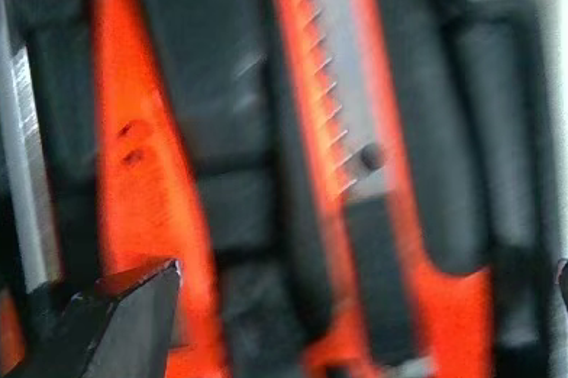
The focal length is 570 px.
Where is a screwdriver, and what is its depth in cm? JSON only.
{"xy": [154, 219], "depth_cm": 9.8}
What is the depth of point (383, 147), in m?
0.10
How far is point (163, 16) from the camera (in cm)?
9.7
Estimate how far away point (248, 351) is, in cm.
10.3
